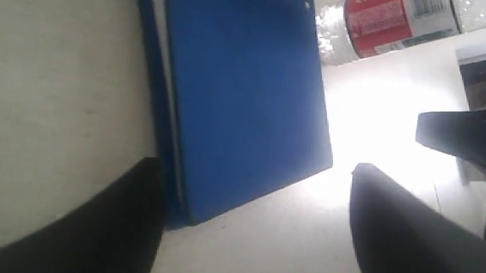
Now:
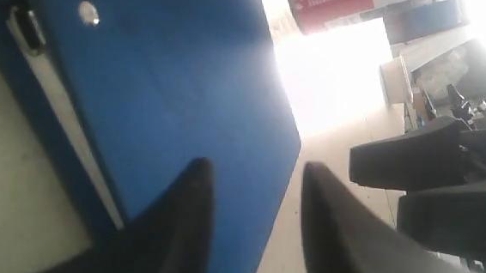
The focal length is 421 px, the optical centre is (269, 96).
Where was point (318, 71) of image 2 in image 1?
[380, 111]
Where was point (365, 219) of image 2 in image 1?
on the gripper
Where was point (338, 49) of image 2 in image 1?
[405, 106]
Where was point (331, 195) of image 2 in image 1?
on the gripper
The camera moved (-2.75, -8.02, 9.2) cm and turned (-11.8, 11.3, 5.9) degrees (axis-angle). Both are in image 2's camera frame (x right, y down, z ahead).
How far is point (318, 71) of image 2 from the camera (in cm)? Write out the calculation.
Same point in image 1: (380, 111)
Lens distortion: small
With the camera's turn undone = (380, 111) rotated by (11.8, -11.3, -5.9) degrees = (292, 17)
Disparity in y = 17 - 71 = -54 px
Pixels from centre = 17 - 96 = -79 px
Depth = (focal length * move down - pixels from centre * move ahead) / disparity = (421 * (-8.02) - (-79) * 9.2) / (-54) = (-3376.42 - (-726.8)) / (-54) = -2649.62 / (-54) = 49.1 cm
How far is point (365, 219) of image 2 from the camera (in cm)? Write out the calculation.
Same point in image 1: it moves with the camera, so can't triangulate
Estimated depth ≈ 8.6 cm
